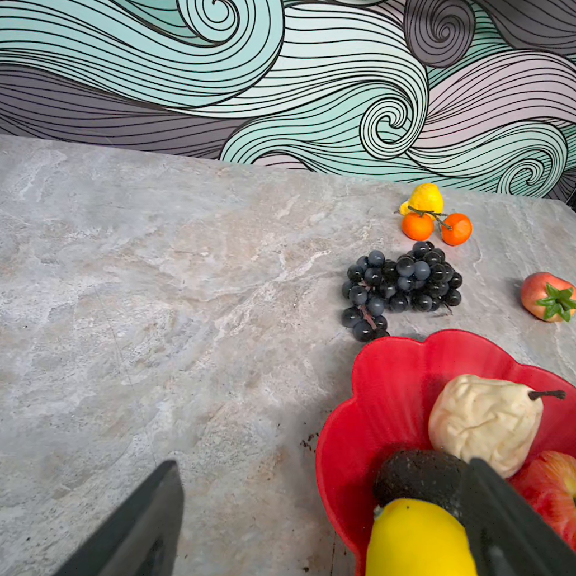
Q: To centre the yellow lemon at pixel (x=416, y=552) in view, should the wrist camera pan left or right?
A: Right.
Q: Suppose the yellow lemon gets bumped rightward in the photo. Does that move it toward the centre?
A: No.
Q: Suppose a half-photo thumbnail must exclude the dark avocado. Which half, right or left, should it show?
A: Left.
